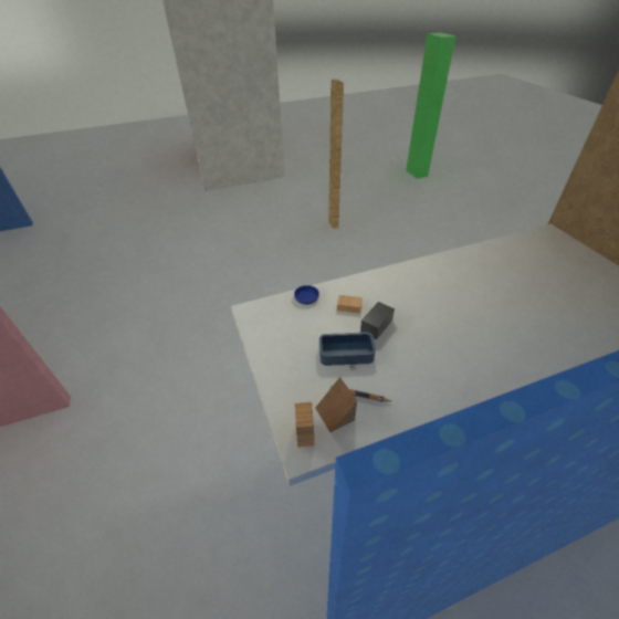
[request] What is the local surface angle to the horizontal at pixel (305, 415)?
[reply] 0°.
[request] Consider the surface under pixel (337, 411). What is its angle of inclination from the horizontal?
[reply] 51°.
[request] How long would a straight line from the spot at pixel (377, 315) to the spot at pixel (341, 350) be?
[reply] 5 in.
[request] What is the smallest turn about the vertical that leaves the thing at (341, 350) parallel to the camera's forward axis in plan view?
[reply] 89°.
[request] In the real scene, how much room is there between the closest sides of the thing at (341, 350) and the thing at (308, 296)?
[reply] 6 in.
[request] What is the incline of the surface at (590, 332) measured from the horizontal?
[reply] 0°.
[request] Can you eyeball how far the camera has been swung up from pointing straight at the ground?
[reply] 47°.
